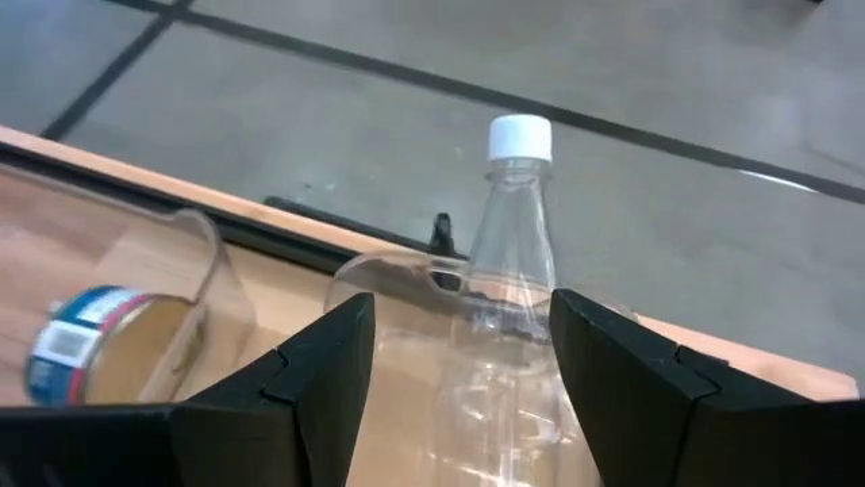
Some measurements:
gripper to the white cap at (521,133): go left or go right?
right

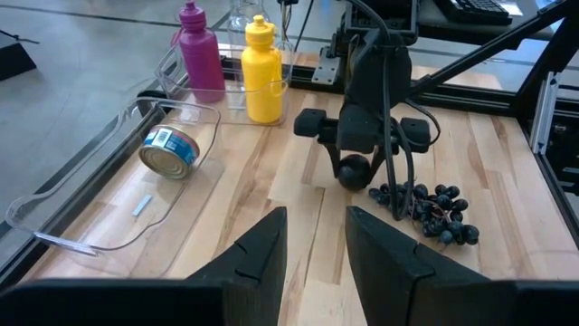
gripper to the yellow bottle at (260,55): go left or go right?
left

